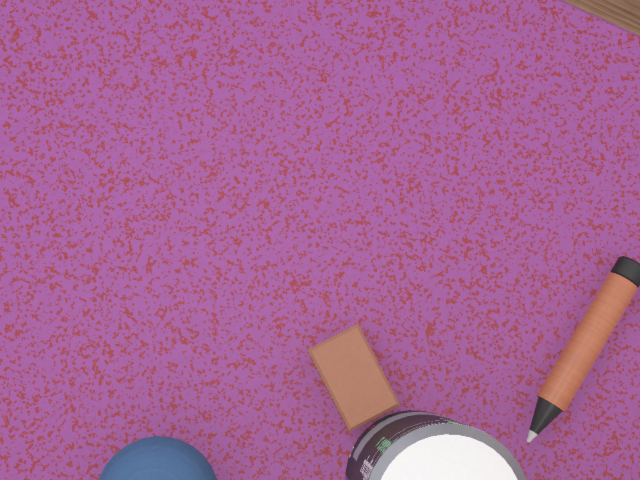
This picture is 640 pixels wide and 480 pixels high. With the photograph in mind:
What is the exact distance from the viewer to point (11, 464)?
1.857 ft

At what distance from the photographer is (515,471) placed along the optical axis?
455 millimetres

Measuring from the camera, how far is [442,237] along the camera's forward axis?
58.5 cm

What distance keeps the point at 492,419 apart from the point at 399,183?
0.13 m

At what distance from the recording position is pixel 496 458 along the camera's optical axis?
45.4 centimetres

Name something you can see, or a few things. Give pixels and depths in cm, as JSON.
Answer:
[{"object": "block", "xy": [353, 377], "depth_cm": 55.7}]

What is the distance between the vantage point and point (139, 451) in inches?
20.69

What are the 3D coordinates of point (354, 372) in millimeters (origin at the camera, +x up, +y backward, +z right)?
(-63, -557, 16)

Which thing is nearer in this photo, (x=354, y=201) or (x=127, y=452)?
(x=127, y=452)

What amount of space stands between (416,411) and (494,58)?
18.3 cm

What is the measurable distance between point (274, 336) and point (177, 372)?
5.1 centimetres

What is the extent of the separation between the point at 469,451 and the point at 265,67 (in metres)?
0.23

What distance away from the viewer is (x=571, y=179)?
59.1cm

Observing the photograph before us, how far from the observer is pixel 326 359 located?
0.56 meters

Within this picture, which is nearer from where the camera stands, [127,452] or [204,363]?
[127,452]

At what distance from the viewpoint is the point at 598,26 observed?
0.60 m

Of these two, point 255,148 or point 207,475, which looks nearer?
point 207,475

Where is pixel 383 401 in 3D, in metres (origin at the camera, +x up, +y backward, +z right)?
(-0.077, -0.556, 0.030)
